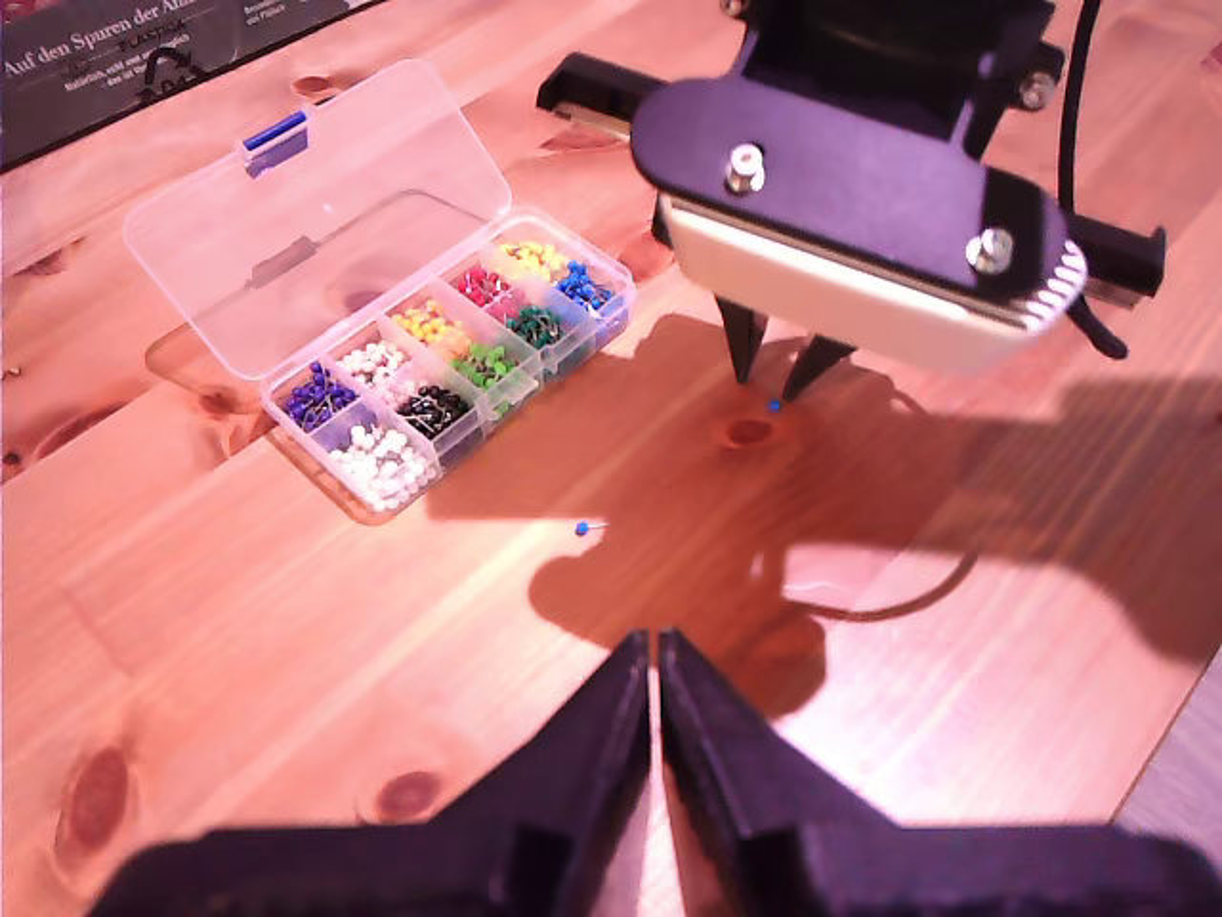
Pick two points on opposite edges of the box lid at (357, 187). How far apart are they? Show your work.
Actual size ≈ 13.0 cm
Opposite edges: (177, 307), (464, 118)
Size in the image = √((464 − 177)² + (307 − 118)²) = 344 px
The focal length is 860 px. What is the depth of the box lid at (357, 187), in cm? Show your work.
Depth = focal length × actual size ÷ size in the image = 860 × 13.0 ÷ 344 = 32.5 cm
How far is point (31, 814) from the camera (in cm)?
23.4
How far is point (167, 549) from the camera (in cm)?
27.8
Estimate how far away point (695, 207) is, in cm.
14.9
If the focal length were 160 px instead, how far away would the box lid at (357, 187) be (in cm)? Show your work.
Depth = focal length × actual size ÷ size in the image = 160 × 13.0 ÷ 344 = 6.0 cm
